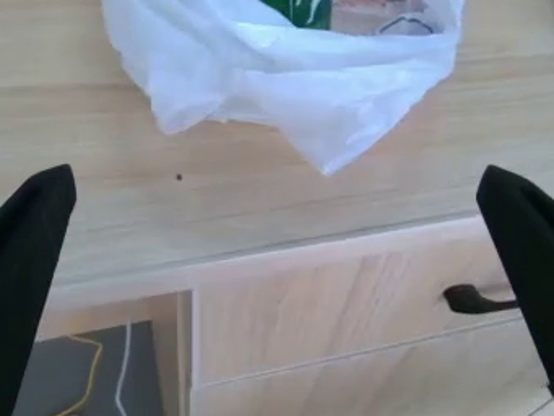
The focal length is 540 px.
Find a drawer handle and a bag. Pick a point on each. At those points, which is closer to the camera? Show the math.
Drawer handle: at (463, 298), depth ≈ 33.9 cm
Bag: at (221, 62), depth ≈ 23.4 cm
Comparison: 23.4 < 33.9
Closer to the camera: bag
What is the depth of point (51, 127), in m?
0.296
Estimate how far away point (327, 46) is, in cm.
24.6
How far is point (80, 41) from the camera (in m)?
0.349
